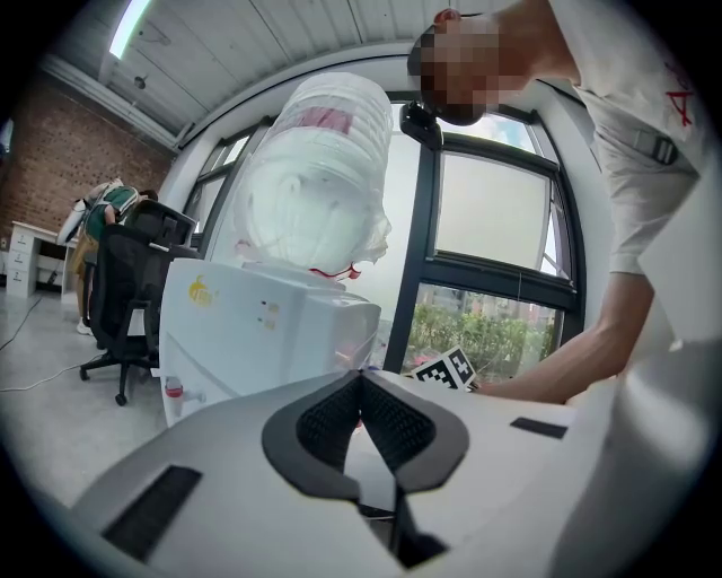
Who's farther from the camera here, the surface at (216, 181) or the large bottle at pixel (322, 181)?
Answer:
It's the surface at (216, 181).
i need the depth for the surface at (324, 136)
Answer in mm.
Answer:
Looks like 192mm.
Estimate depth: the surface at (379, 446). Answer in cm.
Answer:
About 8.0cm from the camera.
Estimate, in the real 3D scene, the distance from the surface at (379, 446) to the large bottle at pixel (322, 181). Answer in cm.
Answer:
About 26.9cm, straight-line.
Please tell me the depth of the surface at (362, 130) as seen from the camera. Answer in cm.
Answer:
It's 21.9cm away.
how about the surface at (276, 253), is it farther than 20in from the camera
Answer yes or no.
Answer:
no
